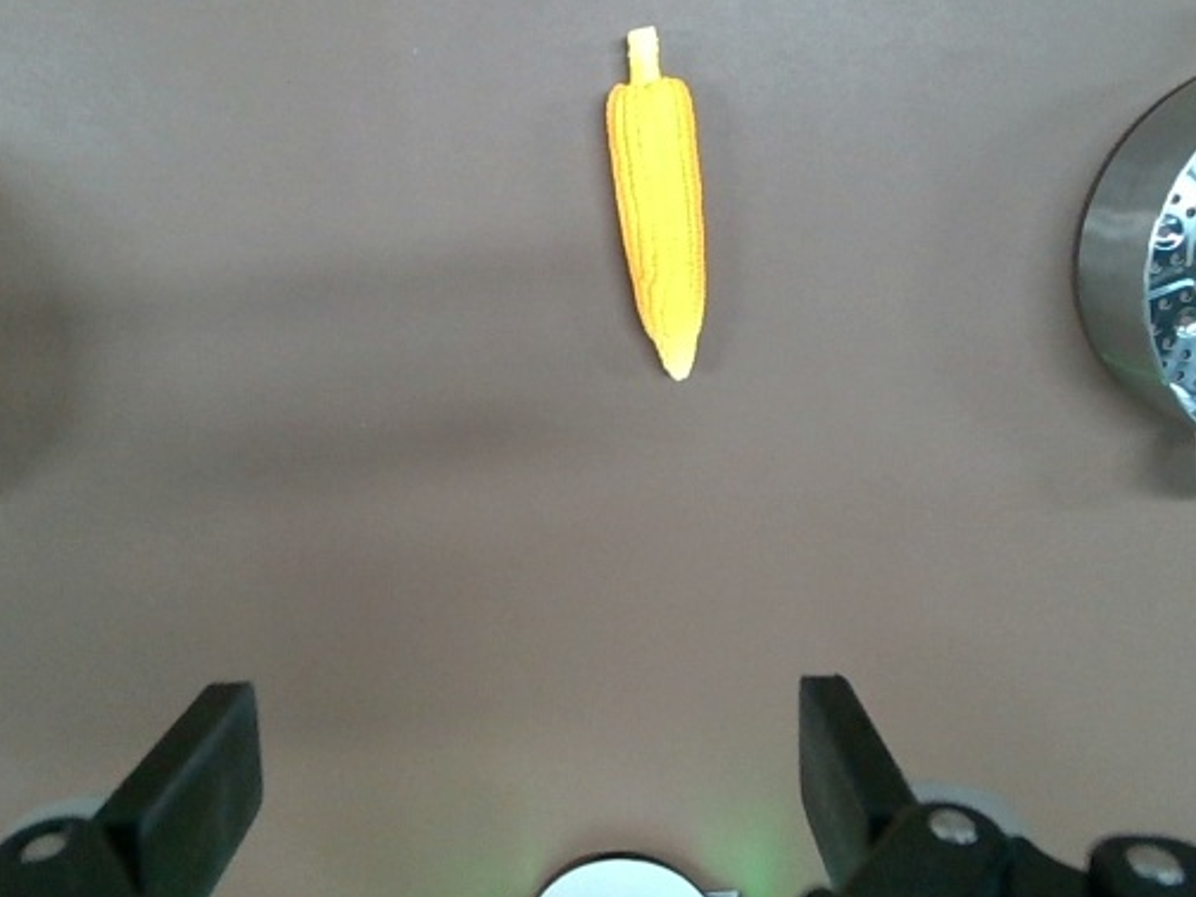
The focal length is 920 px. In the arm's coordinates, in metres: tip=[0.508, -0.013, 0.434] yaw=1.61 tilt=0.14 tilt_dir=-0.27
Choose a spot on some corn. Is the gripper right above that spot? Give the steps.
Corn: pixel (652, 136)
Going straight down, the gripper lands at: (597, 282)
Error right in the picture ~ 0.034 m
Error up in the picture ~ 0.091 m
Picture right, in the arm's axes = (cos(yaw), sin(yaw)) = (cos(1.61), sin(1.61)) = (-0.039, 0.999)
Picture up, in the arm's axes = (-sin(yaw), cos(yaw)) = (-0.999, -0.039)
Move = error right * picture right + error up * picture up = 0.034 * (-0.039, 0.999) + 0.091 * (-0.999, -0.039) = (-0.092, 0.030) m
Target = tip + move = (0.508, -0.013) + (-0.092, 0.030) = (0.416, 0.017) m
Distance to move = sqrt((-0.092)**2 + 0.030**2) = 0.097 m
Lined up (within 0.02 m)? 0.097 >= 0.02, so no
